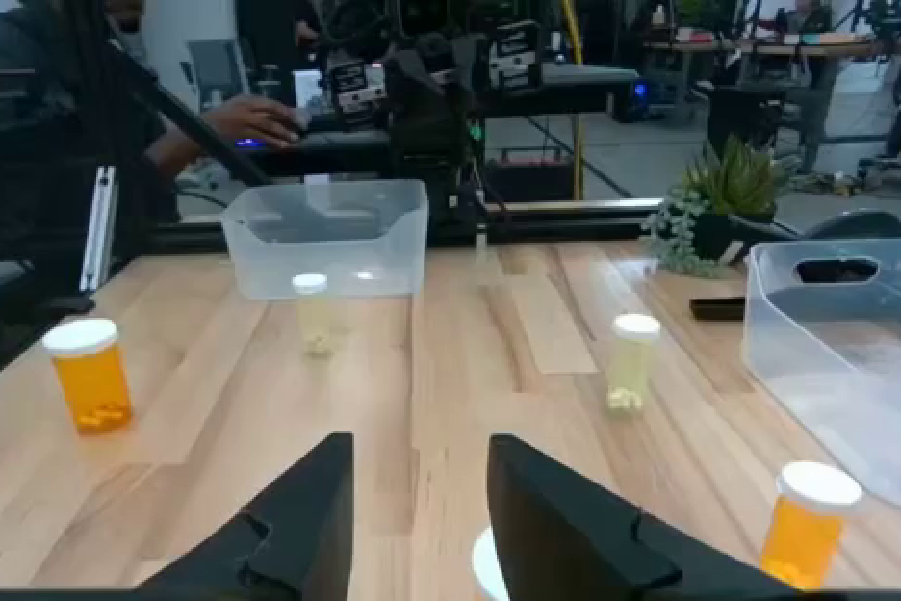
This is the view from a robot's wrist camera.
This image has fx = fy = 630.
[request] Counting pixel columns from the left edge, does the white-capped amber medicine bottle at pixel x=79, y=343 sit in a higher-numbered column than the small bottle at pixel x=821, y=492?
[reply] no
[request] Turn the image upside down: which of the white-capped amber medicine bottle at pixel x=79, y=343 or the small bottle at pixel x=821, y=492 would now appear higher?
[reply] the small bottle
[request] Would choosing the small bottle at pixel x=821, y=492 be an error if the request was for whichever of the small bottle at pixel x=821, y=492 and the white-capped amber medicine bottle at pixel x=79, y=343 is further right in the image?
[reply] no
